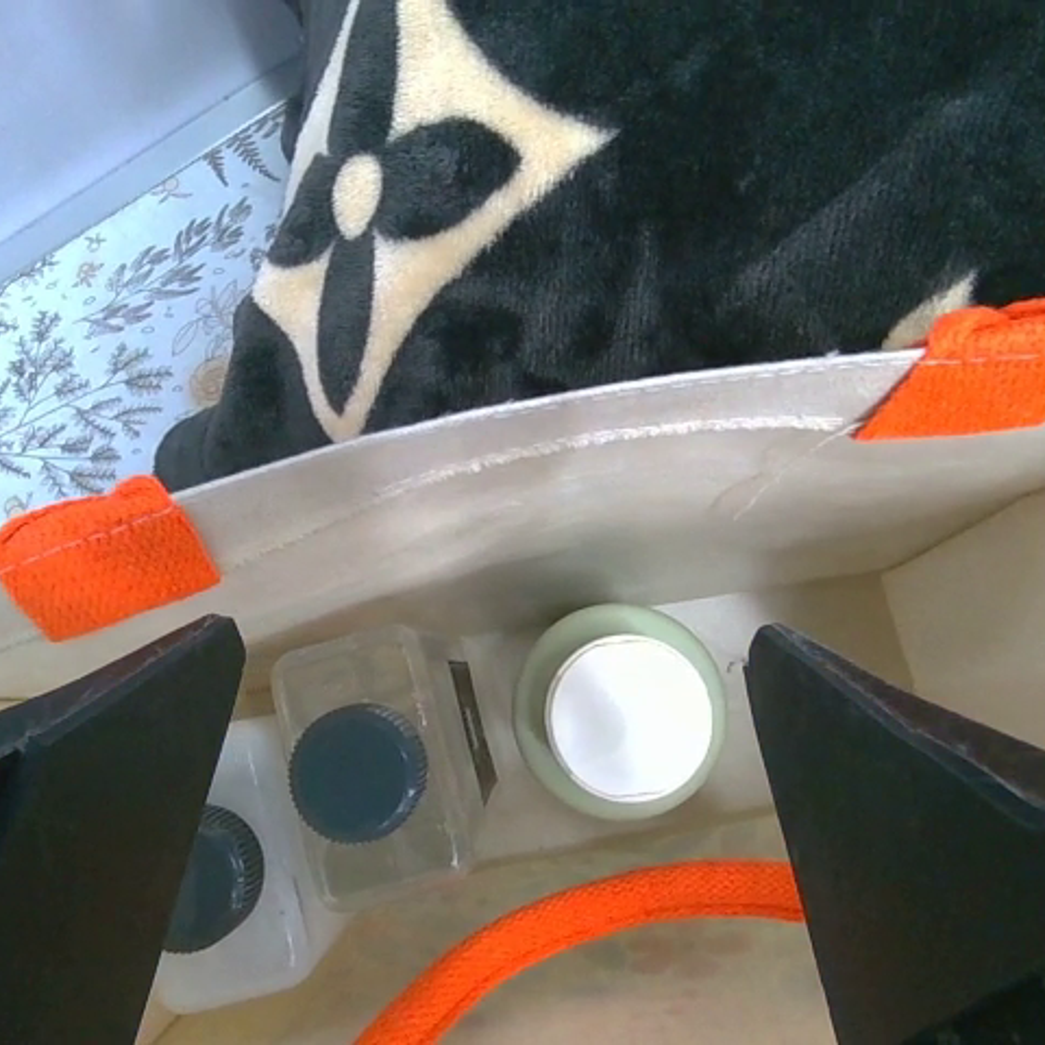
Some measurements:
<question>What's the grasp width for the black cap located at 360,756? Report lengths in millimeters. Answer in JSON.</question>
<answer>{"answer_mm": 36}</answer>
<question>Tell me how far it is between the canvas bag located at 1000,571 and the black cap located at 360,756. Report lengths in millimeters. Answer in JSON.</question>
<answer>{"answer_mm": 227}</answer>
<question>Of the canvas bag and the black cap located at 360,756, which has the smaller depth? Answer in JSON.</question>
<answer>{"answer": "black cap"}</answer>
